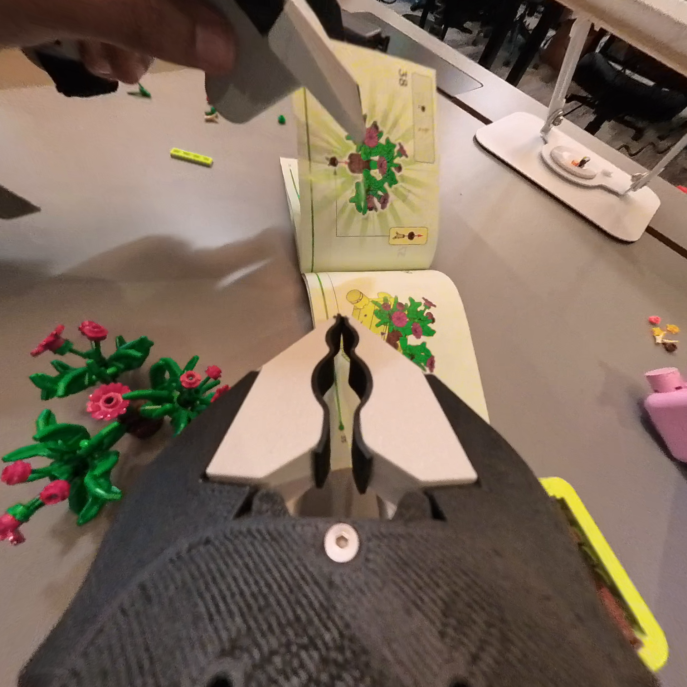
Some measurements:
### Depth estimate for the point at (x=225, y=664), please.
38mm

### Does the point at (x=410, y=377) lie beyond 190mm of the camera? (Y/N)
N

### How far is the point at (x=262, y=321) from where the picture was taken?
185mm

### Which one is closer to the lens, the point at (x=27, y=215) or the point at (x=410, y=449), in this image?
The point at (x=410, y=449)

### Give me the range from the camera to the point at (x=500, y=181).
326mm

